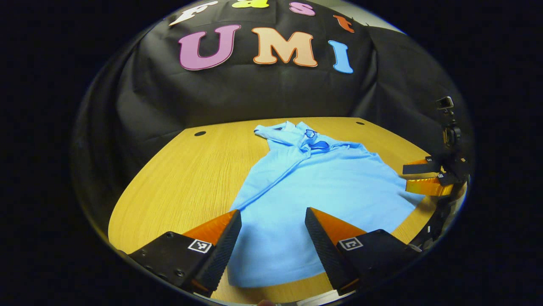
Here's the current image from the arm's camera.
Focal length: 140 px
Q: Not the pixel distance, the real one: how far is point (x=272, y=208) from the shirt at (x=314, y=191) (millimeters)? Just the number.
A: 82
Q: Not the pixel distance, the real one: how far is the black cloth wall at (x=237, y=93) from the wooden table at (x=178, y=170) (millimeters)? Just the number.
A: 478
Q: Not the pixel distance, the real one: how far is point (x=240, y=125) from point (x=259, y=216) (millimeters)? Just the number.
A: 497
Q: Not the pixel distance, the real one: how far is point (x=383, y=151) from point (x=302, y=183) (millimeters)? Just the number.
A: 336
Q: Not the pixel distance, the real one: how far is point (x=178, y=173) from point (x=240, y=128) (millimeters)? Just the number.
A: 352
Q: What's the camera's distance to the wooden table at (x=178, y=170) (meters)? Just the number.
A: 0.288
